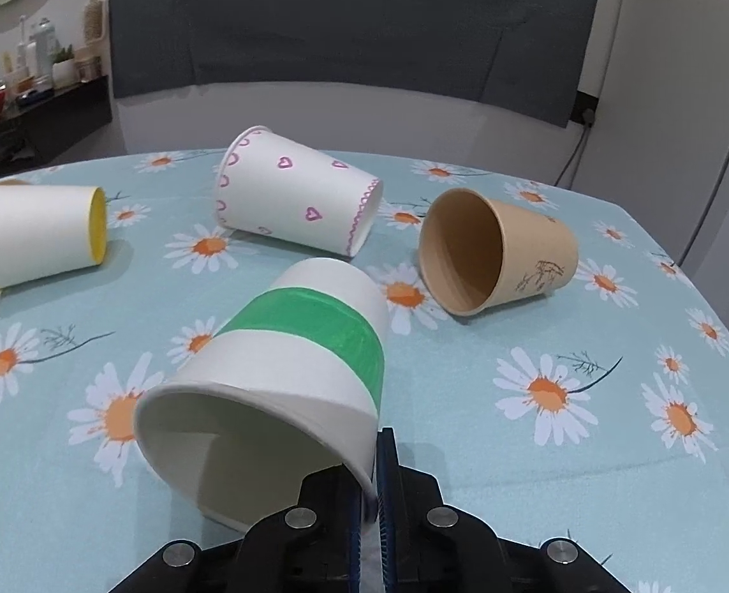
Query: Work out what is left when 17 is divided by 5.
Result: The remainder is 2.
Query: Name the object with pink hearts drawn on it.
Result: A paper cup.
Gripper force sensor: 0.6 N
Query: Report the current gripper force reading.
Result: 0.6 N.
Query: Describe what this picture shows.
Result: Several paper cups lie on their sides on a light blue floral tablecloth, with a black gripper at the white cup with a green band.
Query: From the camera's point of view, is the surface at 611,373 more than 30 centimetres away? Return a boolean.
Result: False
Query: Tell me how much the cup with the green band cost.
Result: Can't tell from the photo.
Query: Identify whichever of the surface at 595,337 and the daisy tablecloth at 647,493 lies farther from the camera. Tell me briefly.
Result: The surface at 595,337 is further away.
